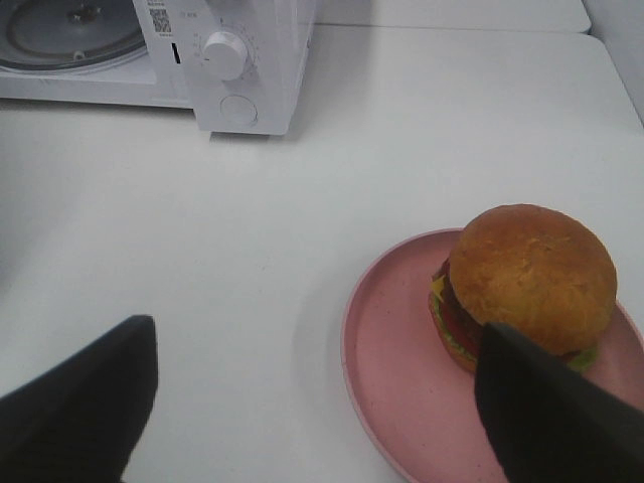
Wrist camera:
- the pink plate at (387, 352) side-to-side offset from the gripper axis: 0.044 m to the right
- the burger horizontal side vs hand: right
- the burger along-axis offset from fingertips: 0.153 m
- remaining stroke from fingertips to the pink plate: 0.198 m
